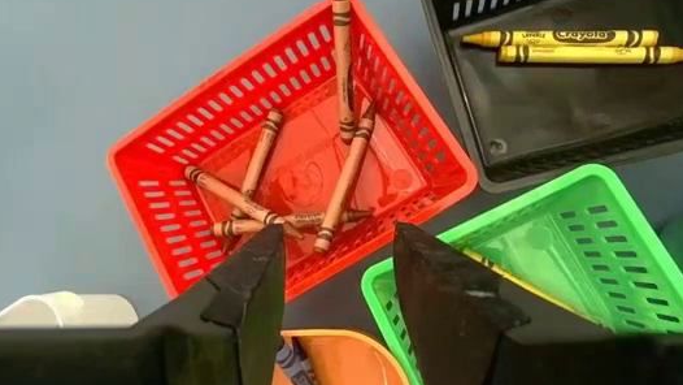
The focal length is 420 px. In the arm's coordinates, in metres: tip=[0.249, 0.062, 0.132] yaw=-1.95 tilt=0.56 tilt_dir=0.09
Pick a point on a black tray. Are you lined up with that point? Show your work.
Black tray: pixel (551, 117)
Where the gripper would land: (373, 238)
Error right in the picture ≈ 0.089 m
Error up in the picture ≈ 0.062 m
Picture right, in the arm's axes = (cos(yaw), sin(yaw)) = (cos(-1.95), sin(-1.95)) = (-0.370, -0.929)
Picture up, in the arm's axes = (-sin(yaw), cos(yaw)) = (0.929, -0.370)
Move = error right × picture right + error up × picture up = 0.089 × (-0.370, -0.929) + 0.062 × (0.929, -0.370) = (0.025, -0.106) m
New position = tip + move = (0.249, 0.062) + (0.025, -0.106) = (0.274, -0.044) m
Length of the move = √(0.025² + (-0.106)²) = 0.109 m
Lined up (within 0.02 m)? 0.109 ≥ 0.02, so no
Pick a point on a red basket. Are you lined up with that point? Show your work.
Red basket: pixel (417, 178)
Where the gripper would land: (373, 238)
Error right in the picture ≈ 0.019 m
Error up in the picture ≈ 0.032 m
Picture right, in the arm's axes = (cos(yaw), sin(yaw)) = (cos(-1.95), sin(-1.95)) = (-0.370, -0.929)
Picture up, in the arm's axes = (-sin(yaw), cos(yaw)) = (0.929, -0.370)
Move = error right × picture right + error up × picture up = 0.019 × (-0.370, -0.929) + 0.032 × (0.929, -0.370) = (0.023, -0.029) m
New position = tip + move = (0.249, 0.062) + (0.023, -0.029) = (0.272, 0.033) m
Length of the move = √(0.023² + (-0.029)²) = 0.037 m
Lined up (within 0.02 m)? 0.037 ≥ 0.02, so no
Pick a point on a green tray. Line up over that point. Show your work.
Green tray: pixel (570, 237)
Where the gripper would land: (373, 238)
Error right in the picture ≈ 0.093 m
Error up in the picture ≈ -0.001 m
Picture right, in the arm's axes = (cos(yaw), sin(yaw)) = (cos(-1.95), sin(-1.95)) = (-0.370, -0.929)
Picture up, in the arm's axes = (-sin(yaw), cos(yaw)) = (0.929, -0.370)
Move = error right × picture right + error up × picture up = 0.093 × (-0.370, -0.929) + (-0.001) × (0.929, -0.370) = (-0.035, -0.086) m
New position = tip + move = (0.249, 0.062) + (-0.035, -0.086) = (0.214, -0.024) m
Length of the move = √((-0.035)² + (-0.086)²) = 0.093 m
Already lined up (within 0.02 m)? 0.093 ≥ 0.02, so no
